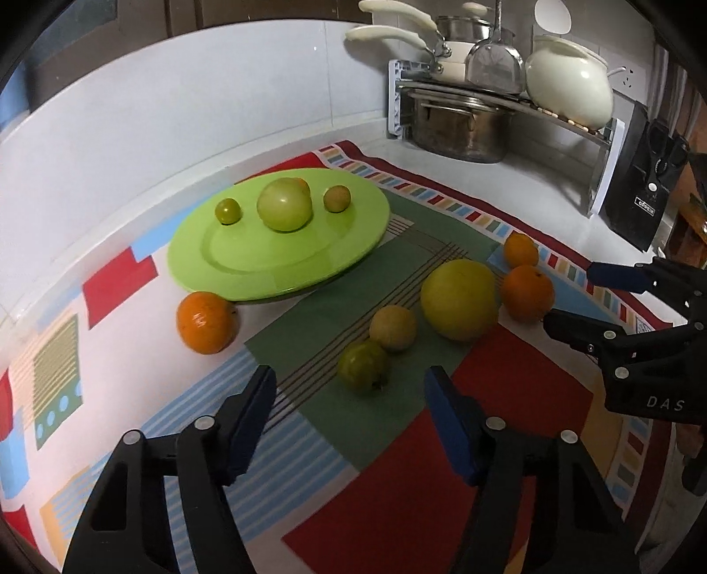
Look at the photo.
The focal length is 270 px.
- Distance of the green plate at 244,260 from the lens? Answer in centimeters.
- Maybe 22.3 centimeters.
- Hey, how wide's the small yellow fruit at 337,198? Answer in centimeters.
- 2.6 centimeters wide.
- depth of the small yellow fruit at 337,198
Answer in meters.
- Depth: 0.249 meters.
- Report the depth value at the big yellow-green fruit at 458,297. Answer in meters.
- Around 0.138 meters.
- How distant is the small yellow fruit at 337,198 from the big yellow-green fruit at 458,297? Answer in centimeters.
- Estimated: 16.3 centimeters.
